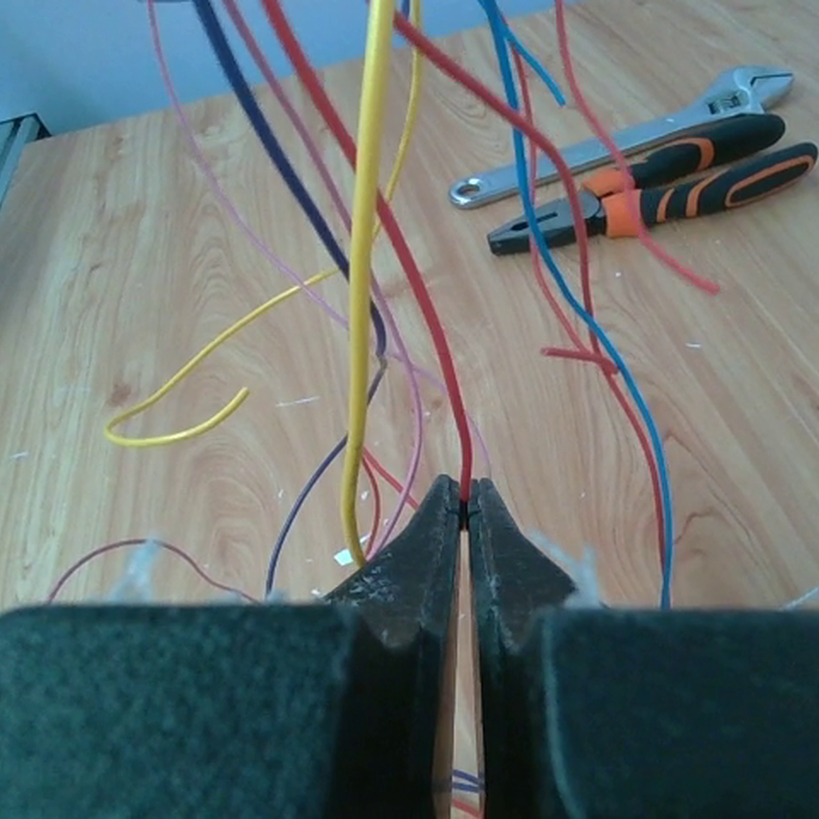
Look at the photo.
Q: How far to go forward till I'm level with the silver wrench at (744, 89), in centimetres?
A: 36.1 cm
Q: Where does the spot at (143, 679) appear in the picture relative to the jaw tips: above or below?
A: Below
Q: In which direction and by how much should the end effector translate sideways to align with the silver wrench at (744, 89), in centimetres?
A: Right 18.9 cm
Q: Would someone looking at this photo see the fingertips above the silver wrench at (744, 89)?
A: No
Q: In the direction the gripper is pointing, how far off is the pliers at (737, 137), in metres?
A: 0.303 m
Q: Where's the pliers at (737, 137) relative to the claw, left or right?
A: Right
